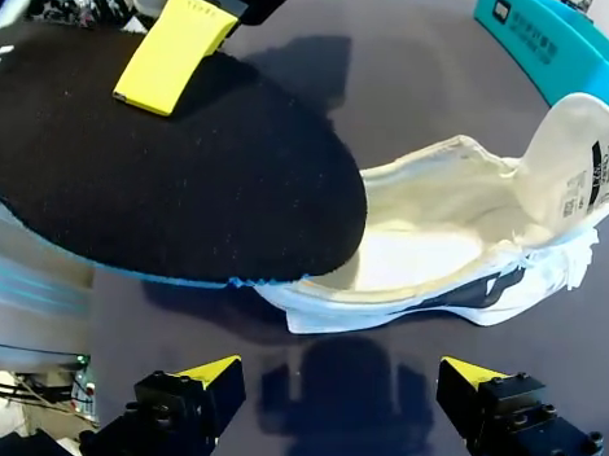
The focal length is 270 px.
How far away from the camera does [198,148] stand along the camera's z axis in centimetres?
7.6

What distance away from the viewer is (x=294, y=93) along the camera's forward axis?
0.310 metres

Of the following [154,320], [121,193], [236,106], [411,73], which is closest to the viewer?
[121,193]

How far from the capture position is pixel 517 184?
119 mm

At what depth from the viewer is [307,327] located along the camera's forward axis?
0.632 ft

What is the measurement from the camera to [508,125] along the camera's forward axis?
0.253m

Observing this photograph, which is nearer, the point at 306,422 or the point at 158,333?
the point at 306,422

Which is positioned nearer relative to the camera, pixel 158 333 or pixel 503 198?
pixel 503 198

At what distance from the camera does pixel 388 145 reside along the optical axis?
258 mm

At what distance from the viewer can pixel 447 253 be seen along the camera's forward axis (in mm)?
180

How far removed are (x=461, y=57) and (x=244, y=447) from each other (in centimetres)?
56.3

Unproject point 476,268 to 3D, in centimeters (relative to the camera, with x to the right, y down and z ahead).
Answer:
(7.1, 1.5, 9.6)

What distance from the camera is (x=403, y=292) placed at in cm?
11.7

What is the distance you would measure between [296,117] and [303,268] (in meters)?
0.062

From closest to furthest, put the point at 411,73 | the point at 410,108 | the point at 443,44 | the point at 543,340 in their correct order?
the point at 543,340
the point at 410,108
the point at 411,73
the point at 443,44

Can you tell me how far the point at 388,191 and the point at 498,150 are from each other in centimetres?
19.6

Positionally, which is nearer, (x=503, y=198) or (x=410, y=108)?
(x=503, y=198)

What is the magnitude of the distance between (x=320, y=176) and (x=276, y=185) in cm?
2.2

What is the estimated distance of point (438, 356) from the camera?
17.5 centimetres

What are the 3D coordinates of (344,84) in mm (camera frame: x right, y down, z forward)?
(43, -180, 306)

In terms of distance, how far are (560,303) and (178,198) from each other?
0.301m

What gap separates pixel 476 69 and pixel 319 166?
15.15 inches

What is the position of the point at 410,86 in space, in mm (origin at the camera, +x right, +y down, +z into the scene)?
(125, -184, 293)
